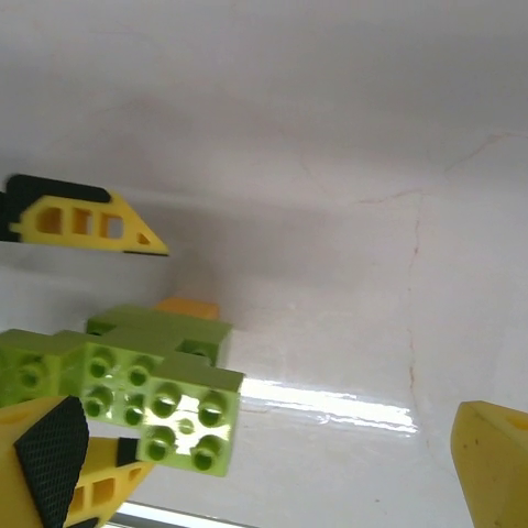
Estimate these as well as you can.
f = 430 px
Q: Suppose the arm on whichever side of the frame is closer handles the lime-green block at pixel (20, 365). Is that the left-side arm?
A: yes
Q: If I tell a helper to swap the square lime-green brick at pixel (191, 409) with the lime-green block at pixel (20, 365), in which direction would they carry the lime-green block at pixel (20, 365) across the image, right or left?
A: right
